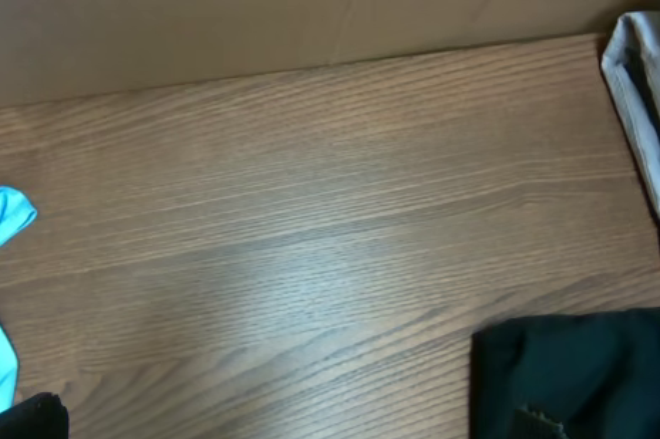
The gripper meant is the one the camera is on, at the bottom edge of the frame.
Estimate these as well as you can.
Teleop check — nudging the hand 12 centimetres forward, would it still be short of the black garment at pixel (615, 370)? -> Yes.
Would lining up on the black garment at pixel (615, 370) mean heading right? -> Yes.
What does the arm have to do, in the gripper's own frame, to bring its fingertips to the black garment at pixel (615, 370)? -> Right 29.5 centimetres; down 20.2 centimetres; forward 25.6 centimetres.
